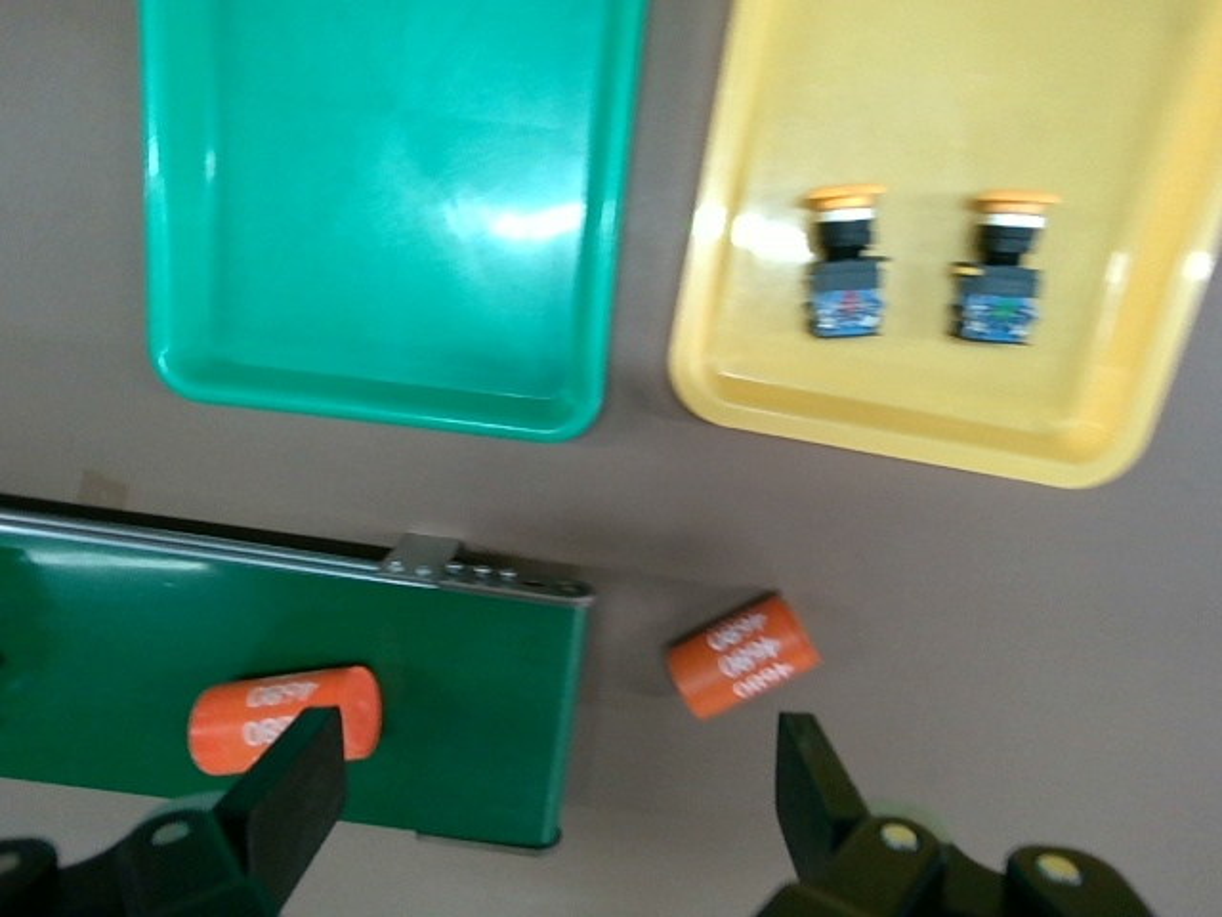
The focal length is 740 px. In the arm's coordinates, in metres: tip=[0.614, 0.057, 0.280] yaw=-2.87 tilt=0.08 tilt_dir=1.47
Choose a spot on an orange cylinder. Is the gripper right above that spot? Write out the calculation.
Orange cylinder: at (757, 648)
Spot straight below the gripper: (606, 472)
Offset right in the image ≈ 0.086 m
Offset up in the image ≈ -0.099 m
Image right, in the arm's axes = (cos(yaw), sin(yaw)) = (cos(-2.87), sin(-2.87)) = (-0.963, -0.268)
Image up, in the arm's axes = (-sin(yaw), cos(yaw)) = (0.268, -0.963)
Move = offset right × image right + offset up × image up = 0.086 × (-0.963, -0.268) + (-0.099) × (0.268, -0.963) = (-0.109, 0.072) m
Goal = tip + move = (0.614, 0.057) + (-0.109, 0.072) = (0.505, 0.129) m
Length of the move = √((-0.109)² + 0.072²) = 0.131 m
Lined up (within 0.02 m)? 0.131 ≥ 0.02, so no
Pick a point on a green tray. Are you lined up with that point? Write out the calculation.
Green tray: at (384, 180)
Spot straight below the gripper: (606, 472)
Offset right in the image ≈ -0.120 m
Offset up in the image ≈ 0.167 m
Image right, in the arm's axes = (cos(yaw), sin(yaw)) = (cos(-2.87), sin(-2.87)) = (-0.963, -0.268)
Image up, in the arm's axes = (-sin(yaw), cos(yaw)) = (0.268, -0.963)
Move = offset right × image right + offset up × image up = -0.120 × (-0.963, -0.268) + 0.167 × (0.268, -0.963) = (0.160, -0.129) m
Goal = tip + move = (0.614, 0.057) + (0.160, -0.129) = (0.774, -0.072) m
Length of the move = √(0.160² + (-0.129)²) = 0.206 m
Lined up (within 0.02 m)? 0.206 ≥ 0.02, so no
